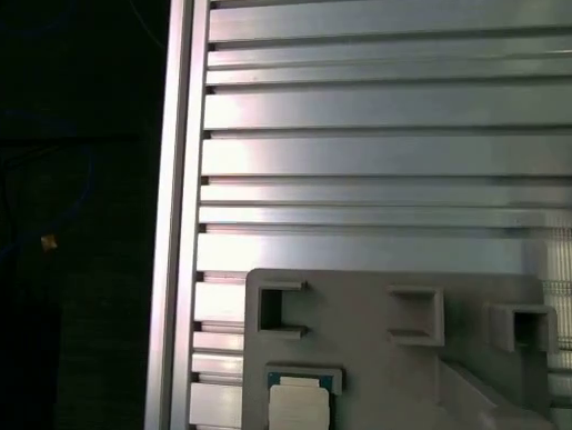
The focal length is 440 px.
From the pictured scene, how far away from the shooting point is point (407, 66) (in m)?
0.352

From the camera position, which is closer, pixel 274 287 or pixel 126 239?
pixel 274 287

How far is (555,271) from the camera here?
0.344m

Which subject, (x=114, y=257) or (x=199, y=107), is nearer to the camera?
(x=199, y=107)

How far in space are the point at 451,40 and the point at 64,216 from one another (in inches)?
50.41

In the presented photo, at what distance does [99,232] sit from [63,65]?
0.556 m

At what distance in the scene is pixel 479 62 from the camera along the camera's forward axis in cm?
35.2

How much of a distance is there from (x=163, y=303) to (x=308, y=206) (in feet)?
0.453

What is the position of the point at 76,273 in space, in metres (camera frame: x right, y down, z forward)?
(-0.640, 0.180, 1.319)

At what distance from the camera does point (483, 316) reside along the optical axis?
0.341 m

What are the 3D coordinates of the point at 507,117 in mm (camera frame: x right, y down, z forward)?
(175, -78, 351)

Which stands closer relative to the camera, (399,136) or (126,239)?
(399,136)

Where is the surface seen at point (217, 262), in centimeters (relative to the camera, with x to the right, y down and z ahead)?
(-5.5, 3.8, 34.8)

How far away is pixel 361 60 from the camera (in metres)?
0.353

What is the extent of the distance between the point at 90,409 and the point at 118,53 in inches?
43.31

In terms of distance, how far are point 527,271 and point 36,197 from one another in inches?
54.46

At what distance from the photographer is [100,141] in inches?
52.77

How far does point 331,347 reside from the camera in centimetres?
33.9

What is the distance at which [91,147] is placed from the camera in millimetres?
1340

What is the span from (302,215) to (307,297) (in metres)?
0.064

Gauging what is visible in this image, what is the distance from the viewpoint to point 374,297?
0.340 meters
